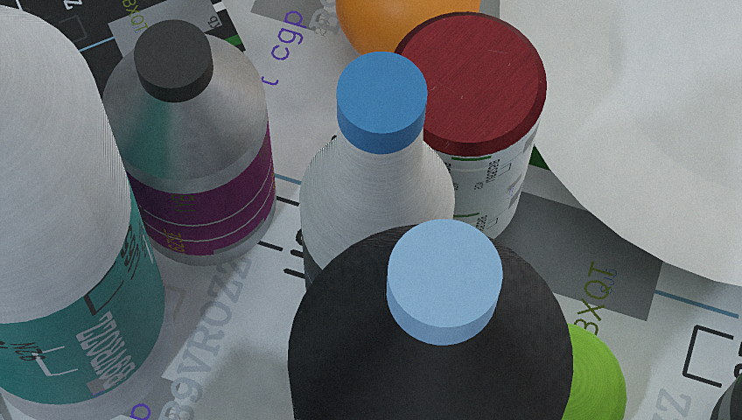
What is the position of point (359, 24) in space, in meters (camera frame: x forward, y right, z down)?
(0.734, -0.006, -0.087)

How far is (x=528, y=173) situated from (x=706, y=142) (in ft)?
0.29

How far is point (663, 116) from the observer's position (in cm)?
76.5

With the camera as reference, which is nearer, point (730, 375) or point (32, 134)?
point (32, 134)

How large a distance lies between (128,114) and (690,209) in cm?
27.4

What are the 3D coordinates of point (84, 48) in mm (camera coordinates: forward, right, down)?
(766, -140, -79)

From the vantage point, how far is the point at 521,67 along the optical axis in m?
0.64

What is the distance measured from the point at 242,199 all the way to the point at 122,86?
7.8 cm

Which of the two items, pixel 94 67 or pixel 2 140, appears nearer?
pixel 2 140

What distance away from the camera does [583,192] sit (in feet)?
2.39

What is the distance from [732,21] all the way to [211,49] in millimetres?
288

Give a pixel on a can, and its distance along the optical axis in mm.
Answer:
(479, 109), 635 mm

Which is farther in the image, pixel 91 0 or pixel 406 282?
pixel 91 0

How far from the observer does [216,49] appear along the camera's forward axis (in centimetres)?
64.4

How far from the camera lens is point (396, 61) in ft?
1.71

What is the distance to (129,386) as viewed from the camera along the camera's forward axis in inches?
27.01

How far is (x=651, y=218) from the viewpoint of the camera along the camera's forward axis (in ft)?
2.40

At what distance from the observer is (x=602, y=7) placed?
0.79m
